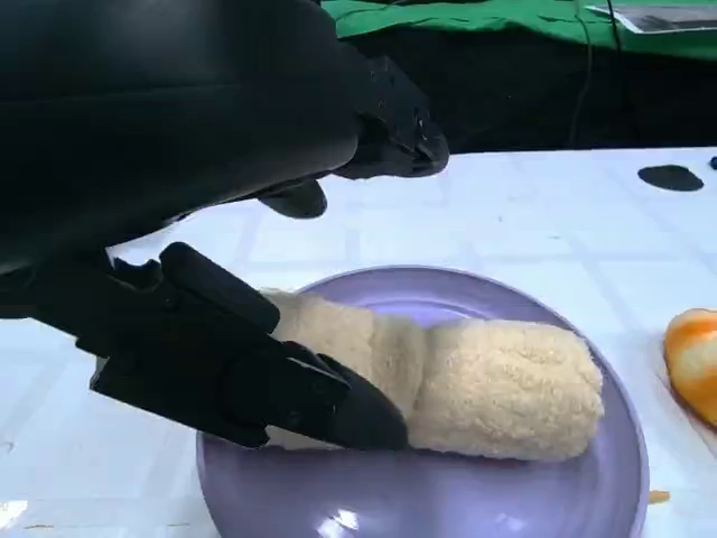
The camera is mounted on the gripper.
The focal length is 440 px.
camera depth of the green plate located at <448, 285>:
Not found
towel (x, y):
<504, 387>
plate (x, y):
<448, 498>
